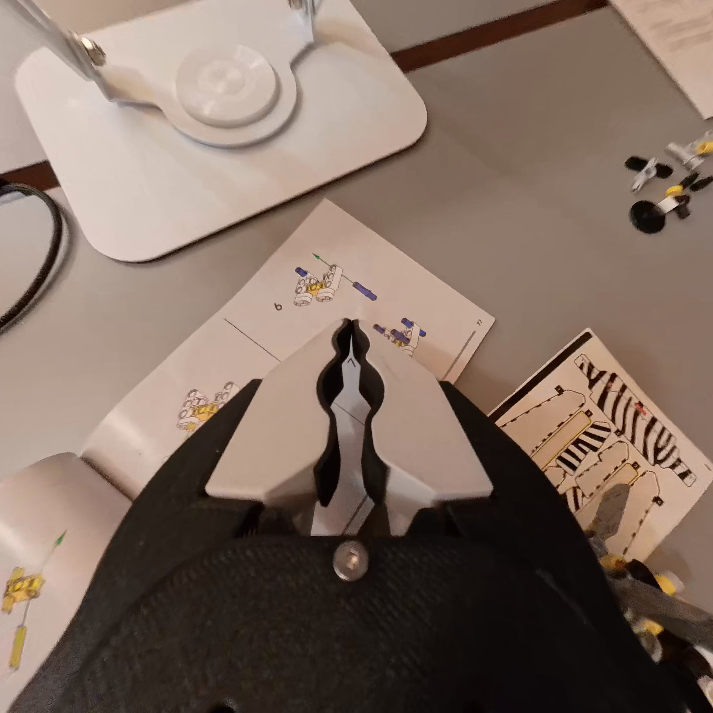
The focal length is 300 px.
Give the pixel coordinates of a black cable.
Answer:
[55,244]

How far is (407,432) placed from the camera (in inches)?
3.10

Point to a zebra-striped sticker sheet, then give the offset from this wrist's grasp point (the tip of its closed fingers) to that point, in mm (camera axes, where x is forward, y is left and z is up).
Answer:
(617, 424), offset (16, -148, -53)

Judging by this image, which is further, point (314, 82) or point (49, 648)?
point (314, 82)

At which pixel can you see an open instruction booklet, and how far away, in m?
[347,277], 0.175 m

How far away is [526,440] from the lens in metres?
0.164

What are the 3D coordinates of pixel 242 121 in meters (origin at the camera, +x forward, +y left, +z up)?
(0.182, 0.069, 0.143)

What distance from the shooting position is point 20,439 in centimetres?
14.6

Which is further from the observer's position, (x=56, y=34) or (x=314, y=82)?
(x=314, y=82)

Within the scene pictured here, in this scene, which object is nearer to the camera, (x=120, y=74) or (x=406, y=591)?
(x=406, y=591)

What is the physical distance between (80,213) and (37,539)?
164 millimetres

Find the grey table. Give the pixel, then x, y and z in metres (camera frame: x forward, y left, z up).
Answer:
[521,162], at (0.203, -0.112, 0.132)

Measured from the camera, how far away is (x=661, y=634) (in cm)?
11.3

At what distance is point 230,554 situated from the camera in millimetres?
51

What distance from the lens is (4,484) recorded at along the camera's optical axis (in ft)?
0.372

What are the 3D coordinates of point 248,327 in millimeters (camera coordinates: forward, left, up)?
(164, 59, 16)

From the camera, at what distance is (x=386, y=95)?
0.202m

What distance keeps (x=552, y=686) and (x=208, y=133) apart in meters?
0.256

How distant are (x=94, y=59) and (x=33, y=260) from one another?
118mm

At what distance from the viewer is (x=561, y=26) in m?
0.232

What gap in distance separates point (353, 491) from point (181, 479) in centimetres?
10.1
